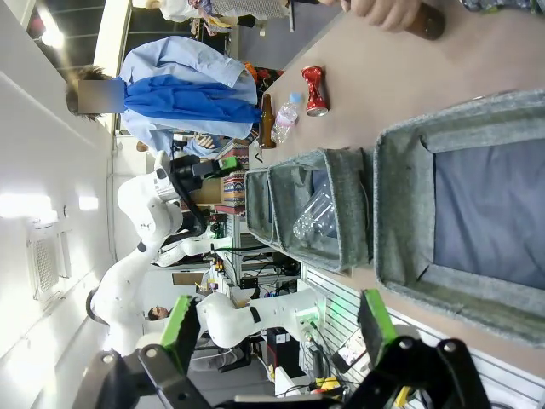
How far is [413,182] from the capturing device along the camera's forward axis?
0.42 meters

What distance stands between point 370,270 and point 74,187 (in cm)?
396.3

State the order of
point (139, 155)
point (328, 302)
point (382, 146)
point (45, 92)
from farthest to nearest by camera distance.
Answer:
point (139, 155) → point (45, 92) → point (328, 302) → point (382, 146)

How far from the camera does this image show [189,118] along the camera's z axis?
3.955 ft

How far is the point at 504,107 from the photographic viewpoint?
8.64 inches

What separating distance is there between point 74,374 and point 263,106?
3.44 meters

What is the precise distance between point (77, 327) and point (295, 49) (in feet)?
12.67

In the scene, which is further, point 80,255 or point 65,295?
point 80,255

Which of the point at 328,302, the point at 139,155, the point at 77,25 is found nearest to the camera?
the point at 328,302

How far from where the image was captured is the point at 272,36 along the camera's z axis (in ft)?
10.78

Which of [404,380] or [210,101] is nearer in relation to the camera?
[404,380]

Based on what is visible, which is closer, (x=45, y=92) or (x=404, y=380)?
(x=404, y=380)

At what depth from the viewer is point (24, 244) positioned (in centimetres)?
200.9

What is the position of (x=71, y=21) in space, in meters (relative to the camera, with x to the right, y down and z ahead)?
(-3.036, -2.830, 3.282)

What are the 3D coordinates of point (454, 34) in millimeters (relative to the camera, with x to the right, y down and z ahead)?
(253, -245, 327)

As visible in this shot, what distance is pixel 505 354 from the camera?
0.893 feet

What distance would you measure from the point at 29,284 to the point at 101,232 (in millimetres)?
2582

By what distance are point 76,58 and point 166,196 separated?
4396 millimetres

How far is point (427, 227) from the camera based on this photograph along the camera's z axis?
41.0 cm

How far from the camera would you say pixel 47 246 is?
2462 millimetres

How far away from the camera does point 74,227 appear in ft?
10.82

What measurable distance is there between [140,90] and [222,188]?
70.58 inches

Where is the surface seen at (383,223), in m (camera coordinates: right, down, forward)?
(0.156, 0.019, 0.414)
